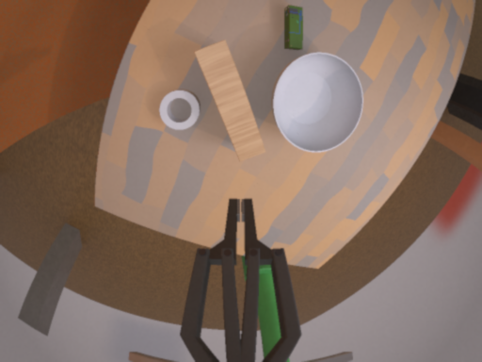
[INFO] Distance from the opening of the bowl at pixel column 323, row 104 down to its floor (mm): 43
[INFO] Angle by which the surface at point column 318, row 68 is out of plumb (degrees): 51
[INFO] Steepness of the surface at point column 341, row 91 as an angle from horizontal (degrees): 44
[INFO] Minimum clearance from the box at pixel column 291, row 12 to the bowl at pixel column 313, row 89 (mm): 12
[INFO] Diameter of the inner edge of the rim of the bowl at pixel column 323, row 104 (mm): 126
